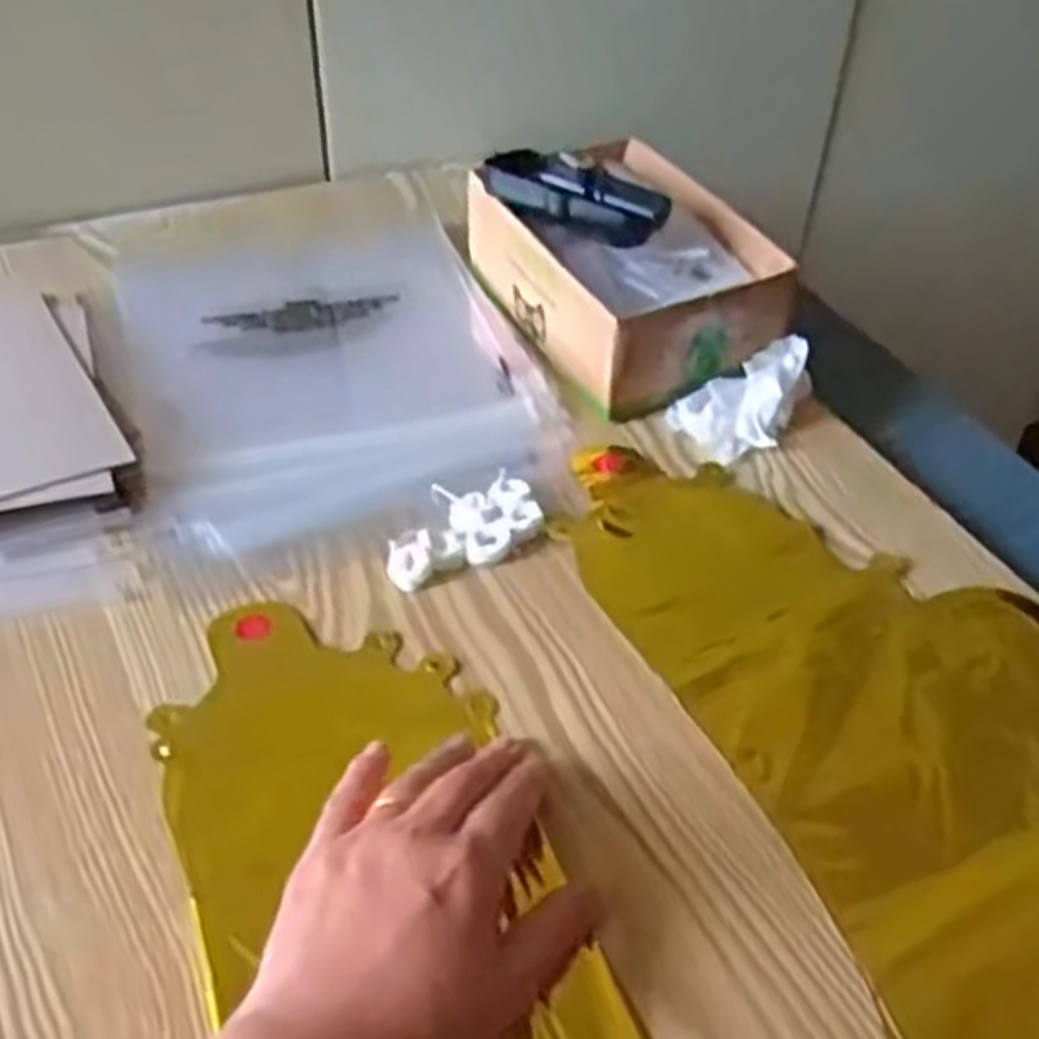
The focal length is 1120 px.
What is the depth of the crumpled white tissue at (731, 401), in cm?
63.0
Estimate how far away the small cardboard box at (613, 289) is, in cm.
67.3
